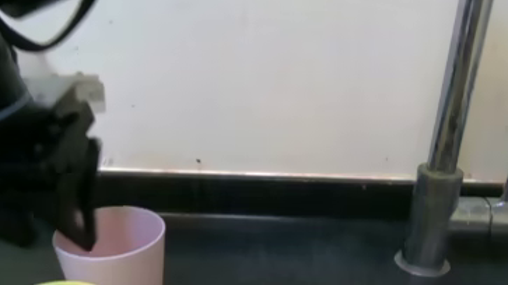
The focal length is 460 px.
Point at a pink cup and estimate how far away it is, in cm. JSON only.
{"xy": [121, 266], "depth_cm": 29.0}
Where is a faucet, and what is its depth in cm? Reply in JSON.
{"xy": [445, 214], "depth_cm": 39.2}
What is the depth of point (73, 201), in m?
0.282
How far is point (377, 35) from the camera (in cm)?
43.5
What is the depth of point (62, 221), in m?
0.278
